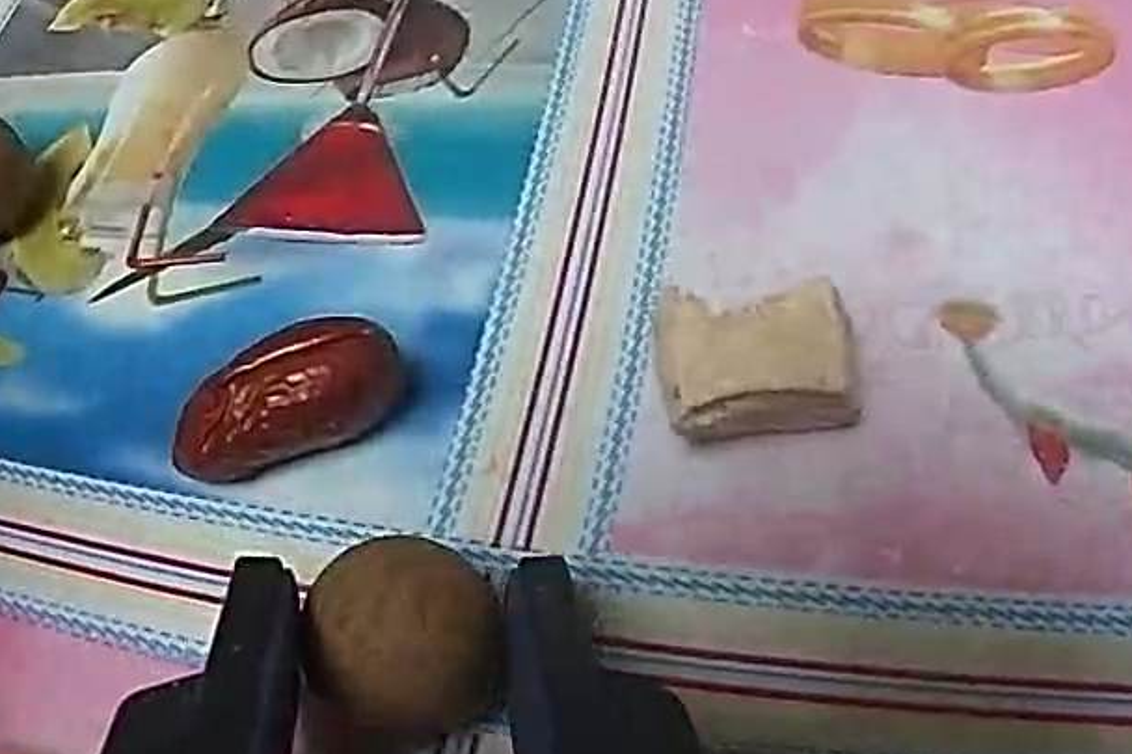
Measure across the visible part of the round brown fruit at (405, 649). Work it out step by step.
Actual span ~ 2.2 cm
Edges: (405, 537), (405, 740)
Span in the image = 740 - 537 = 203 px
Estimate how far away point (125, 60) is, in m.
0.215
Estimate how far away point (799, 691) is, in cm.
11.6
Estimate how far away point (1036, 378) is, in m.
0.131
